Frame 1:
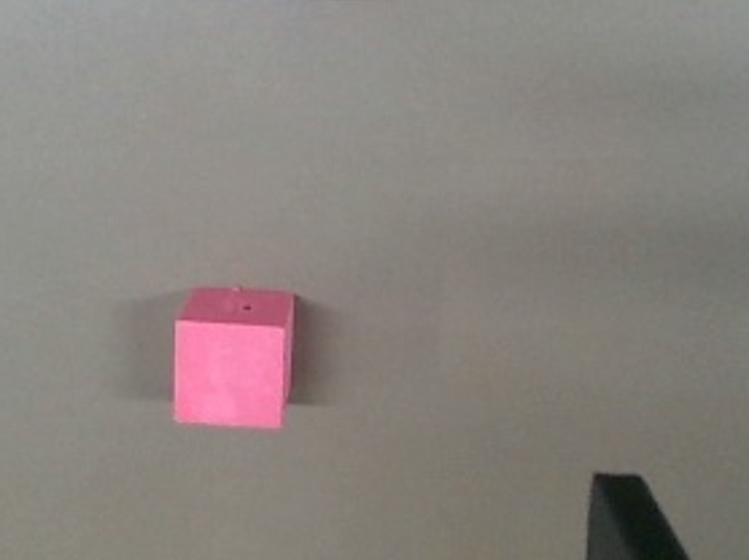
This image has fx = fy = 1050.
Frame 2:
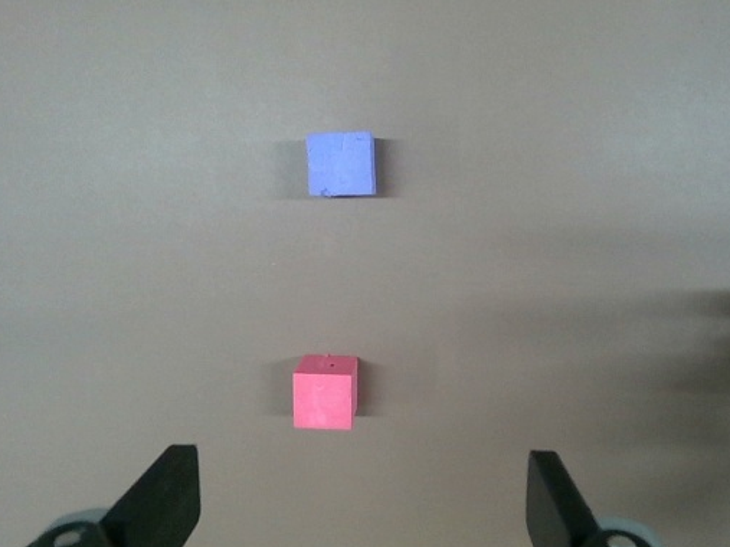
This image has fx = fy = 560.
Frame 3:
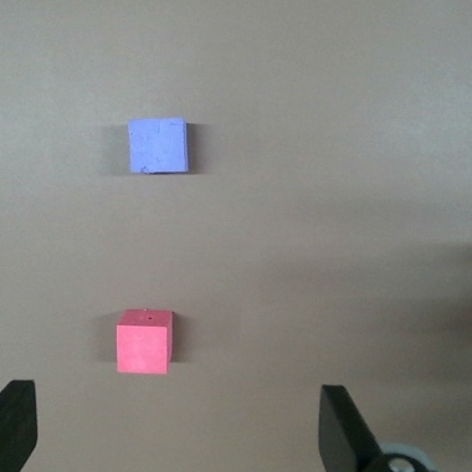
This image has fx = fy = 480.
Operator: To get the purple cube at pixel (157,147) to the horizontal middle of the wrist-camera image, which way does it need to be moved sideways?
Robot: right
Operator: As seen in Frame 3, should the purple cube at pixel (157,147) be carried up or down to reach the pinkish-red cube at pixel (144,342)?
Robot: down
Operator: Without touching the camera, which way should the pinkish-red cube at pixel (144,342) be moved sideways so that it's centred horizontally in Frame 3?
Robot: right
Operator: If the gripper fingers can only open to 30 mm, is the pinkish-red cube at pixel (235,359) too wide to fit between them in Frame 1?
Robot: yes
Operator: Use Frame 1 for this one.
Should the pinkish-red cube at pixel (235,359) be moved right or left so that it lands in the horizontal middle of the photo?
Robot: right
